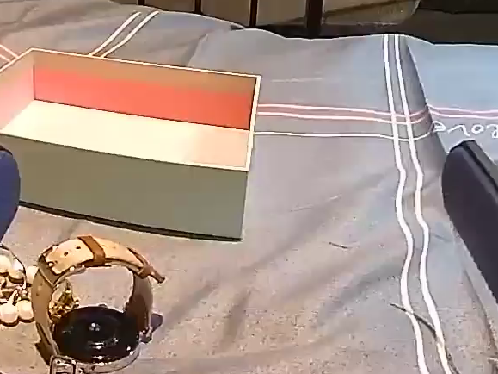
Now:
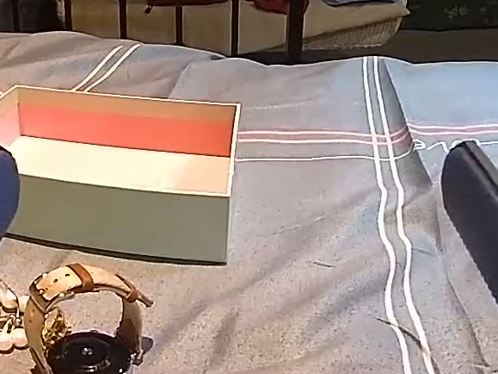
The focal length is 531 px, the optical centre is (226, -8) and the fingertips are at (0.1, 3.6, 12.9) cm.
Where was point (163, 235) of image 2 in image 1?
[178, 208]
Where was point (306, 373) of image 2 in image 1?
[319, 359]
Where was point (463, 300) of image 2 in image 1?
[478, 289]
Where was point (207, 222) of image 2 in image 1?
[223, 196]
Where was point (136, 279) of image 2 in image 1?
[148, 253]
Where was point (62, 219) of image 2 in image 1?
[74, 187]
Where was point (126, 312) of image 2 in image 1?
[136, 287]
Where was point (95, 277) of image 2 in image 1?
[107, 250]
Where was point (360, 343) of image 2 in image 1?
[374, 330]
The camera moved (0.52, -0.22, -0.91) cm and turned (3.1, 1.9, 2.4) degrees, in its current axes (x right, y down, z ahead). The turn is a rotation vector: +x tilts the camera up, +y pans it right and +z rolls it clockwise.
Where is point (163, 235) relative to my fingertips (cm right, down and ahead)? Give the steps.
In image 1: (178, 208)
Lens distortion: too large to triangulate
Estimated depth ≈ 28.5 cm
Right of the camera ≈ -3.6 cm
Down from the camera ≈ 14.2 cm
From the fingertips = (right, down, depth) - fingertips = (-3.6, 14.2, 28.5) - (0.1, 3.6, 12.9) = (-3.7, 10.6, 15.6) cm
If I closed now, would that point be between the fingertips? no
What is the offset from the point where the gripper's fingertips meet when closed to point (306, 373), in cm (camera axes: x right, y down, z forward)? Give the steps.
In image 1: (319, 359)
Lens distortion: too large to triangulate
Estimated depth ≈ 18.8 cm
Right of the camera ≈ 3.5 cm
Down from the camera ≈ 16.8 cm
From the fingertips = (right, down, depth) - fingertips = (3.5, 16.8, 18.8) - (0.1, 3.6, 12.9) = (3.4, 13.2, 5.9) cm
If I closed now, would that point be between the fingertips? no
